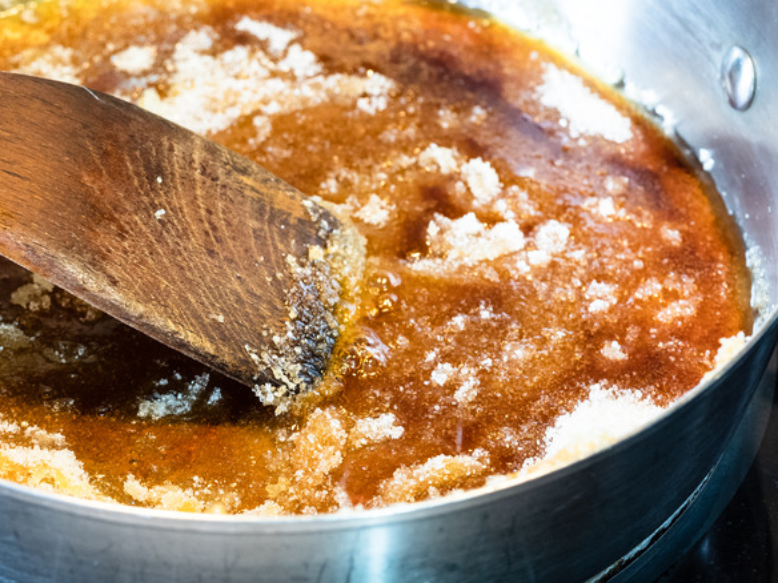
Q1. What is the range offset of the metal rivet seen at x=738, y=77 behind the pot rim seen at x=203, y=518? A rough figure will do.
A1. 129 mm

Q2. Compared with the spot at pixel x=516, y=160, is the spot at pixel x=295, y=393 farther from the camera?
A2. no

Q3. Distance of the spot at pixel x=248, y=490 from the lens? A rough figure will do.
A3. 307 mm

